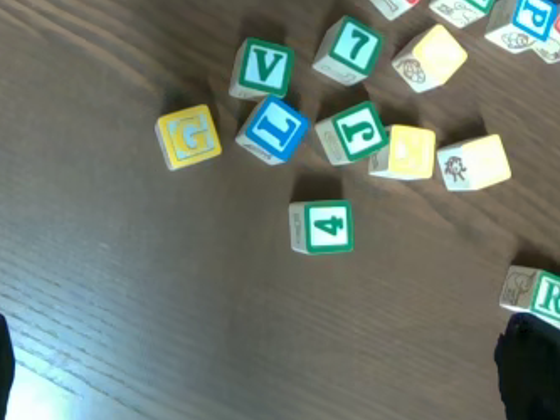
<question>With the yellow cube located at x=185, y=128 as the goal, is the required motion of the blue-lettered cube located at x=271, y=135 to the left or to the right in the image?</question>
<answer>Left</answer>
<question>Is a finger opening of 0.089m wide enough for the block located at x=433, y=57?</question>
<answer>Yes</answer>
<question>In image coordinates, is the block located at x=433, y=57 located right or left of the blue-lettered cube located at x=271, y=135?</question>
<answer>Right</answer>
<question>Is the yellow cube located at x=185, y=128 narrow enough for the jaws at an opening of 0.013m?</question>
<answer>No</answer>
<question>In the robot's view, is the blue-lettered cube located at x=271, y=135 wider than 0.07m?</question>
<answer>No</answer>
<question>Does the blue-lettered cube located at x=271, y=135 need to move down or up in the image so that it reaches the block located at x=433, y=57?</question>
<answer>Up</answer>
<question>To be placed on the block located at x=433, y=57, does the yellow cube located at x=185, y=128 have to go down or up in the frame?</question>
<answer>Up</answer>
